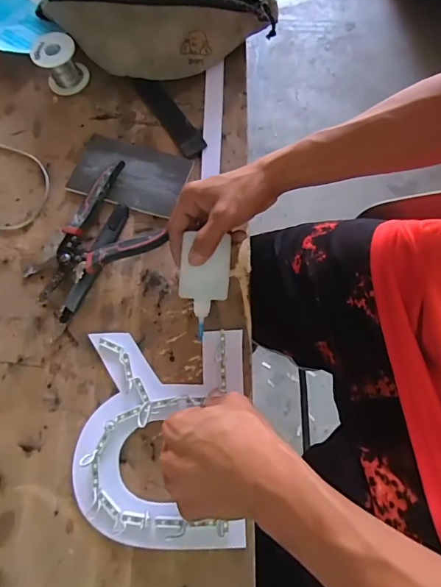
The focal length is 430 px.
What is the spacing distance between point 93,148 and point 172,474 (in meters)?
0.37

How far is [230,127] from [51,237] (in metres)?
0.25

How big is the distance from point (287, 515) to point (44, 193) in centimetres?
42.1

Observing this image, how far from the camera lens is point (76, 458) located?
42.8 centimetres

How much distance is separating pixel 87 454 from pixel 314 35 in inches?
62.25

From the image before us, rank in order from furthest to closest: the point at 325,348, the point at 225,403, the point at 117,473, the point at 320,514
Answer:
the point at 325,348
the point at 117,473
the point at 225,403
the point at 320,514

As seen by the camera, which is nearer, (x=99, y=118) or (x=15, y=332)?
(x=15, y=332)

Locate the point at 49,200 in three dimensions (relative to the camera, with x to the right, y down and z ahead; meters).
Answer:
(-0.201, -0.116, 0.508)

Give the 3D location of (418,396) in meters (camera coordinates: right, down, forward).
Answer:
(0.183, 0.088, 0.410)

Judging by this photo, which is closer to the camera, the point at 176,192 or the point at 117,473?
the point at 117,473

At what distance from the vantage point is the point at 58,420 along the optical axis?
45.5 cm

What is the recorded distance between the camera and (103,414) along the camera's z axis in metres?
0.45

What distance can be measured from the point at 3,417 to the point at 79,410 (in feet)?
0.24

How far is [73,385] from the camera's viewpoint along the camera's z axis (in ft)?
1.52

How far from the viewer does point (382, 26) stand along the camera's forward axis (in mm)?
1422

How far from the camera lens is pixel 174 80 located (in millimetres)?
520

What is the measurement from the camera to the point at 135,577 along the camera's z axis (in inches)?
16.55

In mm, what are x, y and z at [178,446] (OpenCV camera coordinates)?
(-30, 108, 350)

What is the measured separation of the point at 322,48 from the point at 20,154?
1331 millimetres

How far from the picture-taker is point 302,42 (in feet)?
4.72

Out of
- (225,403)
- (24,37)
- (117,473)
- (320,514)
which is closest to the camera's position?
(320,514)

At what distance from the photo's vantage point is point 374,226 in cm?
46.3

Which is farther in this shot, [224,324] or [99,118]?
[99,118]
